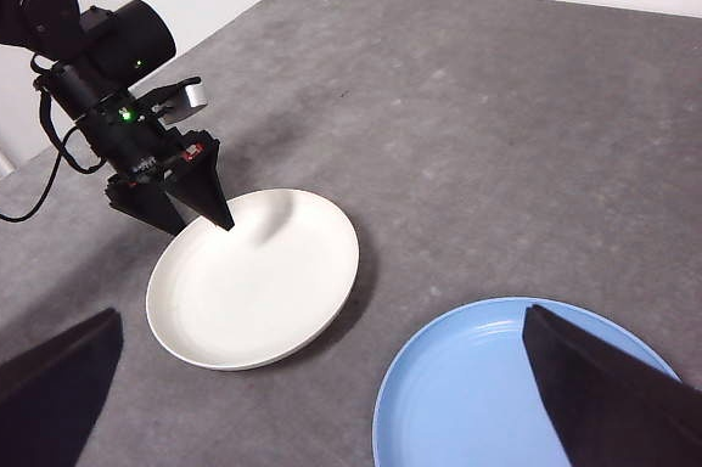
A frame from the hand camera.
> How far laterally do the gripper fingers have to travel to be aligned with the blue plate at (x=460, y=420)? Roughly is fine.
Right: 10 cm
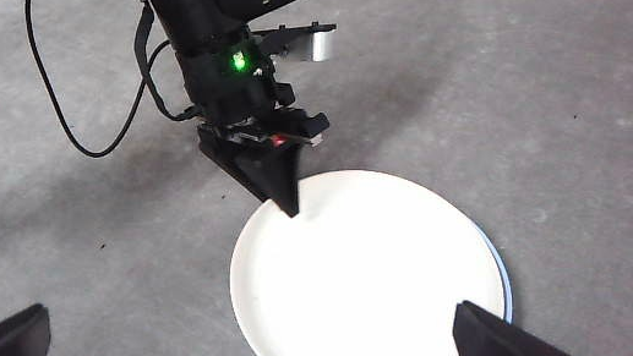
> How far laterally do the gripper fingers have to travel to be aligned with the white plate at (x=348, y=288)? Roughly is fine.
Right: 8 cm
